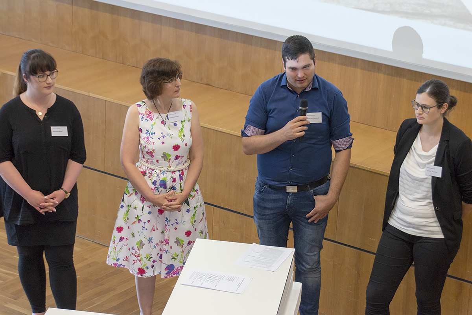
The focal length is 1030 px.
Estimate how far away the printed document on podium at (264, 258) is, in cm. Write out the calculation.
Edges: (235, 264), (294, 249)
True size ≈ 24.8 cm
Size in the image = √((294 - 235)² + (264 - 249)²) = 61 px
Distance from the camera = focal length × true size / size in the image = 1030 × 24.8 / 61 = 418.8 cm
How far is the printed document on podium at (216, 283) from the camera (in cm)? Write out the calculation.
Edges: (187, 276), (247, 285)
True size ≈ 22.8 cm
Size in the image = √((247 - 187)² + (285 - 276)²) = 61 px
Distance from the camera = focal length × true size / size in the image = 1030 × 22.8 / 61 = 385.0 cm
